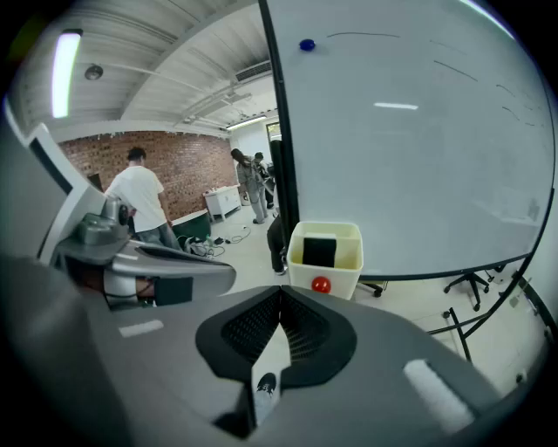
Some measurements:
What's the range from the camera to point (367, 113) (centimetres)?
Maybe 15.7cm.
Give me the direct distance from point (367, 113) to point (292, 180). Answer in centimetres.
Roughly 17.6cm.
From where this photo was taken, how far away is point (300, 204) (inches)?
It's roughly 10.0in from the lens.
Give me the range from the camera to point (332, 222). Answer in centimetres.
Roughly 24.7cm.
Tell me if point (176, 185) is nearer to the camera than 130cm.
no
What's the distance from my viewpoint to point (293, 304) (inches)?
Roughly 3.3in.
